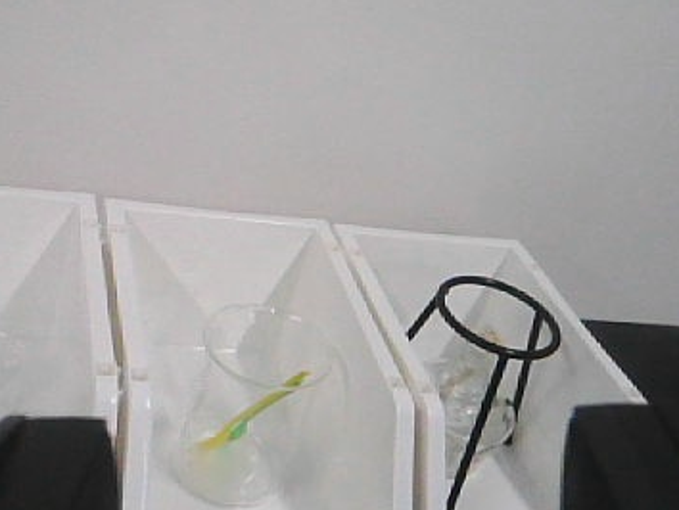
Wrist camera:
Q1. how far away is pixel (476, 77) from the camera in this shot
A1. Looks like 707 mm.

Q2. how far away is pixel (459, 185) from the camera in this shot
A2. Looks like 758 mm.

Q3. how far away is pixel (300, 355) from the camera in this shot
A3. Looks like 604 mm.

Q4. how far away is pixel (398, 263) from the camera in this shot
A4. Looks like 689 mm.

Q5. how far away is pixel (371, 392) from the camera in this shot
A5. Looks like 536 mm.

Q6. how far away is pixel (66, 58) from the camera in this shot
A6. Looks like 613 mm.

